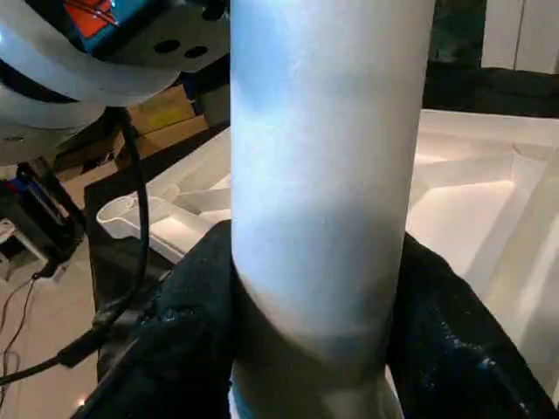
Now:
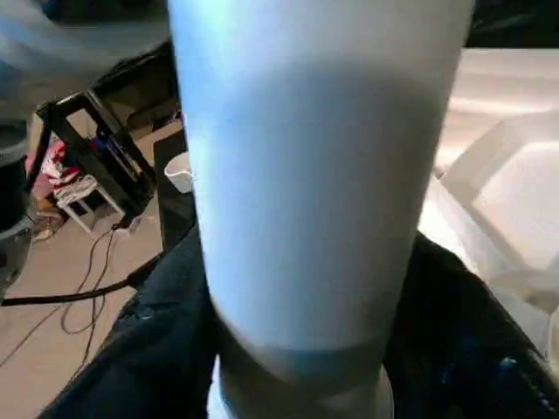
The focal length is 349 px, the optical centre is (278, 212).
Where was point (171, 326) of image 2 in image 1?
on the gripper
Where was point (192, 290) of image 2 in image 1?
on the gripper
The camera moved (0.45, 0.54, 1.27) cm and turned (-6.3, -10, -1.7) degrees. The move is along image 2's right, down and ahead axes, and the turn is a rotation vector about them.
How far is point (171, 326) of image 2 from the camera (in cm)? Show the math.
Match in image 1: it moves with the camera, so can't triangulate
Estimated depth ≈ 6.1 cm
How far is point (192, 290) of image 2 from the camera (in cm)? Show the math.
Match in image 1: it moves with the camera, so can't triangulate
Estimated depth ≈ 6.8 cm
